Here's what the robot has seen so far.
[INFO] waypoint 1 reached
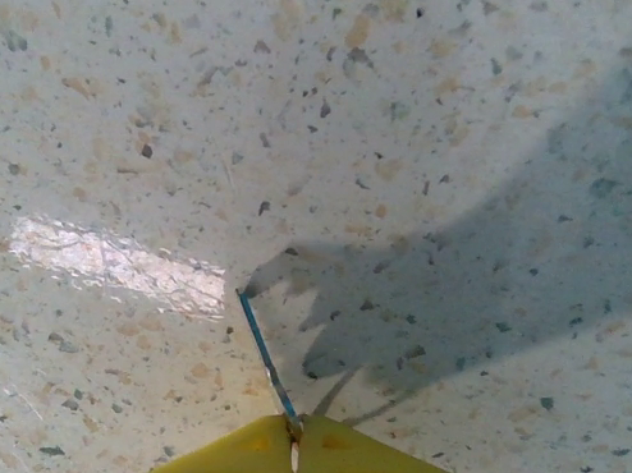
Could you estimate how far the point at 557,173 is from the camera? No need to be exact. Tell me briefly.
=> The camera is 0.08 meters from the point at 557,173.
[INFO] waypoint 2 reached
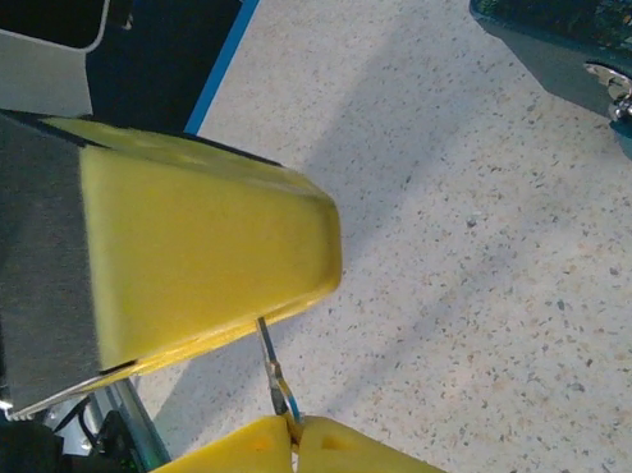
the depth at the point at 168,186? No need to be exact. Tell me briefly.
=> It's about 0.07 meters away.
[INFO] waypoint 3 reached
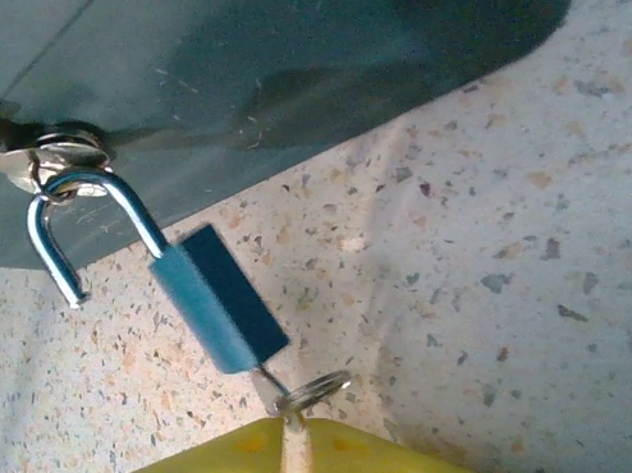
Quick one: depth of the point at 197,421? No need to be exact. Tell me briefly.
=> I'd say 0.12 meters.
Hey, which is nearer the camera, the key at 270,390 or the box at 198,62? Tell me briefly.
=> the box
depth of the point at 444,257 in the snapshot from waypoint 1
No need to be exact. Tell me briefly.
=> Maybe 0.09 meters.
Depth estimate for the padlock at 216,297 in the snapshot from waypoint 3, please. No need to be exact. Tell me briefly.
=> Close to 0.08 meters.
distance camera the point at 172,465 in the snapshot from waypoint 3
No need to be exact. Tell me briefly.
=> Depth: 0.07 meters.
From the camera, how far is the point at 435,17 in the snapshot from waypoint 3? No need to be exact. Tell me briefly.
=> It's 0.07 meters away.
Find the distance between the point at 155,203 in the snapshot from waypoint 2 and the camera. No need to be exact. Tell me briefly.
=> It's roughly 0.07 meters from the lens.
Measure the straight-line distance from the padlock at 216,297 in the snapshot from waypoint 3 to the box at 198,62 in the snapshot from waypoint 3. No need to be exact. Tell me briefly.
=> About 0.04 meters.
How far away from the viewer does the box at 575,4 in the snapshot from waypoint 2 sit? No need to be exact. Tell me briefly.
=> About 0.20 meters from the camera.
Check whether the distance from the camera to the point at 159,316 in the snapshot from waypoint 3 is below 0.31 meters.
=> Yes
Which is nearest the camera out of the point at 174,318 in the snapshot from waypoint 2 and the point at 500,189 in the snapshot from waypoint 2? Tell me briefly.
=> It looks like the point at 174,318 in the snapshot from waypoint 2 is nearer.
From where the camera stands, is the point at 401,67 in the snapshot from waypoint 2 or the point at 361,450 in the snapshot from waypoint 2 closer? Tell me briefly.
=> The point at 361,450 in the snapshot from waypoint 2 is nearer the lens.
